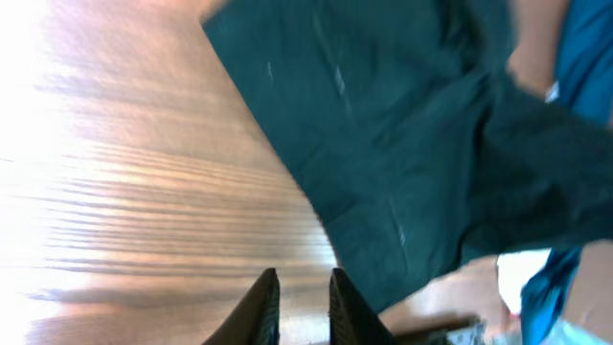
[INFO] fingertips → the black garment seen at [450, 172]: 39 cm.
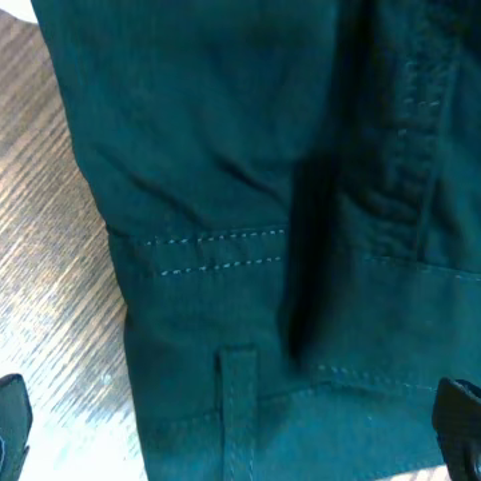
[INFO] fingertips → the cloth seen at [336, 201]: 6 cm.
